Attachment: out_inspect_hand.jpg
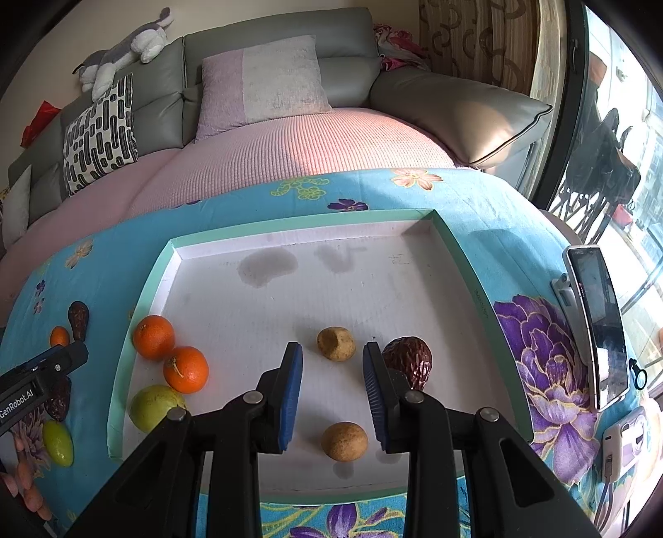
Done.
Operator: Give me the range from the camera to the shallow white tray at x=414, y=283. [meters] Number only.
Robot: 0.220
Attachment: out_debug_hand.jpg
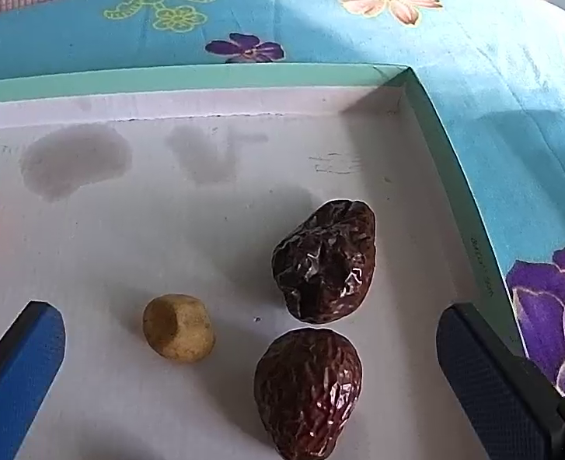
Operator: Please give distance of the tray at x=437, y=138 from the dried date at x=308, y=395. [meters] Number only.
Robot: 0.136
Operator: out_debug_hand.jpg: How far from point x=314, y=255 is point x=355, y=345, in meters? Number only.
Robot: 0.043
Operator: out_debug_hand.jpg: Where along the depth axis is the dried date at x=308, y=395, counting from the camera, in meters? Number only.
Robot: 0.139
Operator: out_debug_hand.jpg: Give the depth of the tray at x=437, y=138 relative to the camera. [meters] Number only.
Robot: 0.214
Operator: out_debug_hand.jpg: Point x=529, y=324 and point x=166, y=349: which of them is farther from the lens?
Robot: point x=529, y=324
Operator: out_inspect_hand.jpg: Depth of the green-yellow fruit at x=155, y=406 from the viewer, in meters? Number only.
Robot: 0.122
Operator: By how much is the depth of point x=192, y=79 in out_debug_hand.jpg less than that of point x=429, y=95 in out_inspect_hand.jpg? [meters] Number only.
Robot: 0.264
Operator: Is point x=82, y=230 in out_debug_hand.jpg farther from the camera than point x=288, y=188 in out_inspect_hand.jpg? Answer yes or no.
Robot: No
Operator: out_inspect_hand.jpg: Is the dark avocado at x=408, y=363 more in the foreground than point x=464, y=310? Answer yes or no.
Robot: Yes
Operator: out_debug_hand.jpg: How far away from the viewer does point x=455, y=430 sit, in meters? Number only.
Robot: 0.162
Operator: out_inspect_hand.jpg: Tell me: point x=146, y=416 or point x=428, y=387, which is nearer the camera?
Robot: point x=146, y=416
